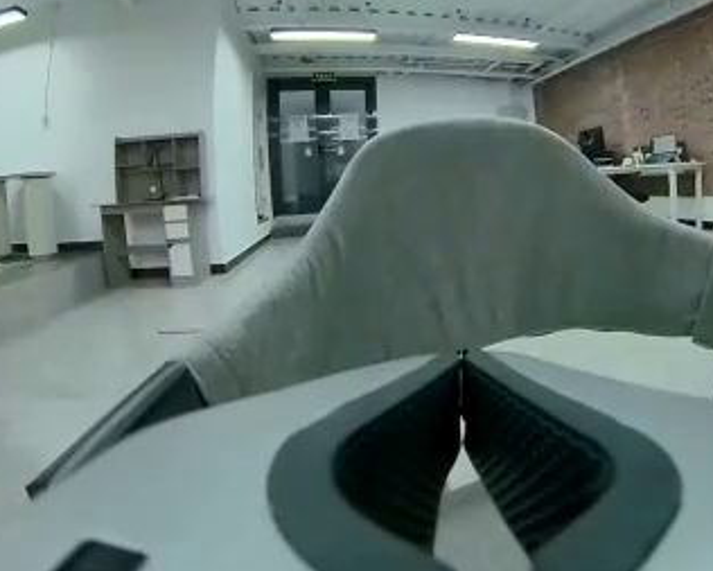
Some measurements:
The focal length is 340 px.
(1) Estimate, in the real 3D scene, the distance from the point at (x=612, y=163) to the point at (x=287, y=238). In m, please.
Solution: 4.70 metres
(2) between the point at (x=612, y=163) and the point at (x=344, y=220) which is further from camera
Solution: the point at (x=612, y=163)
(3) Please determine whether the point at (x=495, y=93) is closer to the camera than the point at (x=330, y=253).
Solution: no
